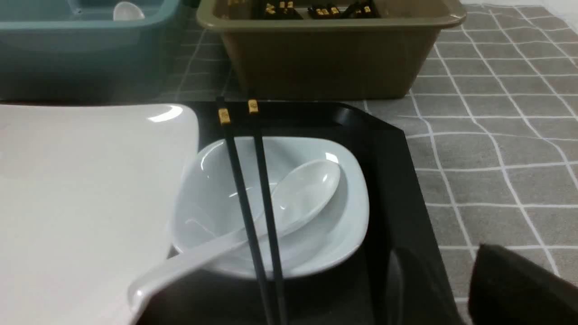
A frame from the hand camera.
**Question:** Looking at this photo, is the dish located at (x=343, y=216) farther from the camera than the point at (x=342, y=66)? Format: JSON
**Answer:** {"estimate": false}

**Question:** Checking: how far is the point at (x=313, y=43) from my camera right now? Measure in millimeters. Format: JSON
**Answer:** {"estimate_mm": 354}

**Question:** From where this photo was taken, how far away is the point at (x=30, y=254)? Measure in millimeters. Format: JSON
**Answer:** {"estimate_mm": 275}

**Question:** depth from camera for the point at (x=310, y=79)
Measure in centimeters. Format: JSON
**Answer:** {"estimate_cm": 39.6}

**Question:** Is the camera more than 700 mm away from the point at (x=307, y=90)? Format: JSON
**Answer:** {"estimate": false}

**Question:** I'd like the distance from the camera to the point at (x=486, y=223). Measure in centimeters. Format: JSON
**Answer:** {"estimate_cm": 30.3}

